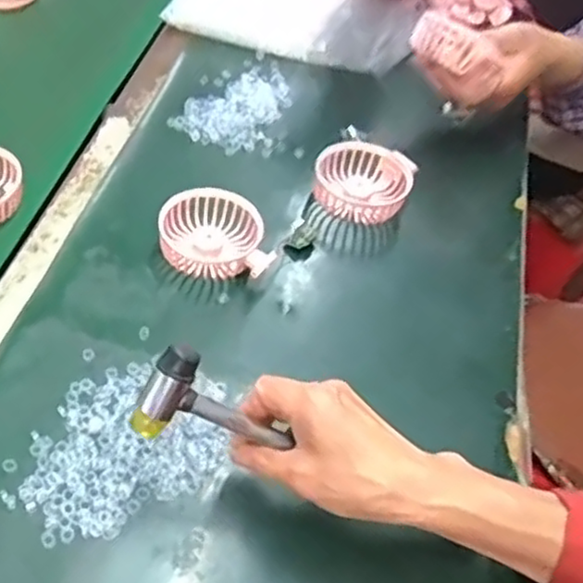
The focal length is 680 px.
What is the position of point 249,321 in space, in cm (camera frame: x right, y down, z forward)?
(-3.9, 2.7, 57.7)

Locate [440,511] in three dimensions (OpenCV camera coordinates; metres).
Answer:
(0.078, 0.121, 0.383)

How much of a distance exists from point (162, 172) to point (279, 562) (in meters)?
0.40

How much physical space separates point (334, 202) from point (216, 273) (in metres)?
0.14

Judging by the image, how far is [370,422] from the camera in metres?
0.40

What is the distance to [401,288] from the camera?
61.8 centimetres

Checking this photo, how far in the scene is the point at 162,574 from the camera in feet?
1.37

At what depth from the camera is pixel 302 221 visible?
0.64 metres

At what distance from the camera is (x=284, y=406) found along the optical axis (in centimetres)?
40.0

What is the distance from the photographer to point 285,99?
0.79 meters

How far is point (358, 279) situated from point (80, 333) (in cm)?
24.7

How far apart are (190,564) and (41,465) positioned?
0.411 ft

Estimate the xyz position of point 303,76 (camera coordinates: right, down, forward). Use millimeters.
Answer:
(4, -237, 817)

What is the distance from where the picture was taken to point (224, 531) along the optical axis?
0.45 m

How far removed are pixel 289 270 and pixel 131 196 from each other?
0.540 ft

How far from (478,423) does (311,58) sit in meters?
0.48

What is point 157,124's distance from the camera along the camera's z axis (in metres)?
0.72

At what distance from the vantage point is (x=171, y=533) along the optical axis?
0.43 metres
